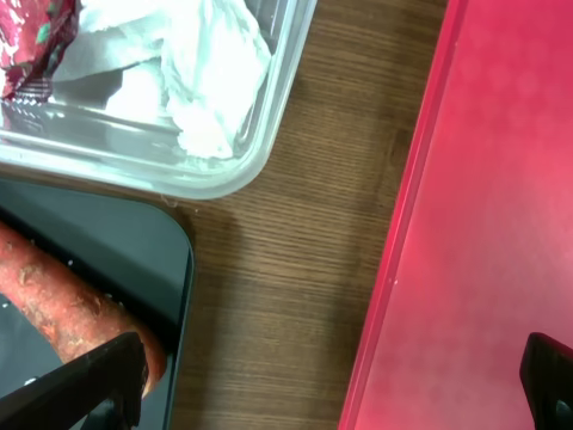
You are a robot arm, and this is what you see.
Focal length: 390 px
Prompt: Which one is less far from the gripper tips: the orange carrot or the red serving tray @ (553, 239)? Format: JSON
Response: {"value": "orange carrot"}

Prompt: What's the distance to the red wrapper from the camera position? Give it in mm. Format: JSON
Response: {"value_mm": 144}

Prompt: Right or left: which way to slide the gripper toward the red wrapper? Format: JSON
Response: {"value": "left"}

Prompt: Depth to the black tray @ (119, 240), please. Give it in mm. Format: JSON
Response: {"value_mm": 201}

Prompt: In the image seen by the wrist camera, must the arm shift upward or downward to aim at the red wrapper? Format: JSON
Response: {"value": "up"}

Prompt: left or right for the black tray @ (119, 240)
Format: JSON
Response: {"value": "left"}

